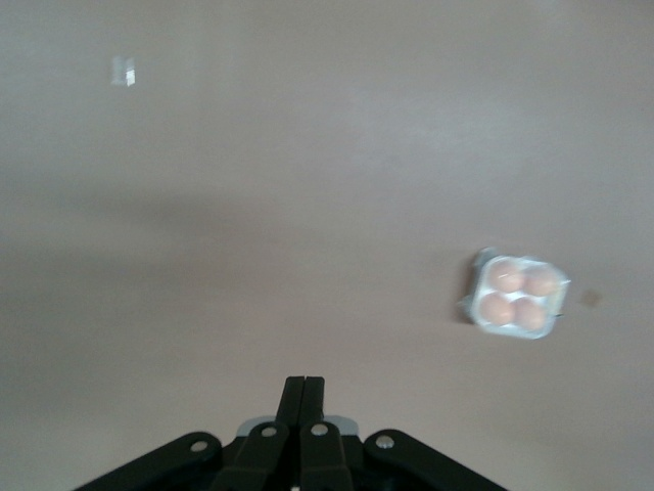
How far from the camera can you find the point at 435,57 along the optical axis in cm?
48.0

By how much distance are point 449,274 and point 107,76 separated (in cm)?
48.7

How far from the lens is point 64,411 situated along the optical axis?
20.83 inches

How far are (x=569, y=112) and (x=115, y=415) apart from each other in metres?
0.734

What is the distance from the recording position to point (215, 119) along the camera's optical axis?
0.467 meters

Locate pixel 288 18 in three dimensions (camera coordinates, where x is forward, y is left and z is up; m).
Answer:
(0.451, 0.048, 0.265)

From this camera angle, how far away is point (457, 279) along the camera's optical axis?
55.3 cm

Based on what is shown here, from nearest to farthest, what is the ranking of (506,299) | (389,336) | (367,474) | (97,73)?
(367,474) < (97,73) < (506,299) < (389,336)

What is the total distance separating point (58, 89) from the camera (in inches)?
17.32

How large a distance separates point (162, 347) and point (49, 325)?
5.56 inches

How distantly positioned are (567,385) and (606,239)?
23.4cm

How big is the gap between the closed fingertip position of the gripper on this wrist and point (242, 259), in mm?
364

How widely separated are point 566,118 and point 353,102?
28.6cm

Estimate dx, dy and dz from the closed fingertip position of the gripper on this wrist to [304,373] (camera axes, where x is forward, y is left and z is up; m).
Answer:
(0.394, 0.027, -0.112)

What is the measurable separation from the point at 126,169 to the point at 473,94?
17.15 inches

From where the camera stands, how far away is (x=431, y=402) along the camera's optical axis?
1.949 feet

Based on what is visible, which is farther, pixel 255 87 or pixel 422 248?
pixel 422 248

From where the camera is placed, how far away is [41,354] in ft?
1.663

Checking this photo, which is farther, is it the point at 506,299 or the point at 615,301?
the point at 615,301

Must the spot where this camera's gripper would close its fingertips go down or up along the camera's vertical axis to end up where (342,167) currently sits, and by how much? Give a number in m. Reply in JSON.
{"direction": "up", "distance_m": 0.166}

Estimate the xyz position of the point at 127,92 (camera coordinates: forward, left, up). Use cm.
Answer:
(44.9, 23.2, 18.0)

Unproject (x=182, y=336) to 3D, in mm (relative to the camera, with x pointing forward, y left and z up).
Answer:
(524, 196, -114)

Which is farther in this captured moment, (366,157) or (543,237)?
(543,237)

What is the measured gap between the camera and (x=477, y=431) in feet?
2.024

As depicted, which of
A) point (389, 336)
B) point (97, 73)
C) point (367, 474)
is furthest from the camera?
point (389, 336)

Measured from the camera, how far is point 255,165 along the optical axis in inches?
19.09

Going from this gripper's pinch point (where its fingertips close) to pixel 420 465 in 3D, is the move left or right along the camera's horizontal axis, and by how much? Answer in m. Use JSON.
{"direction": "right", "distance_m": 0.033}
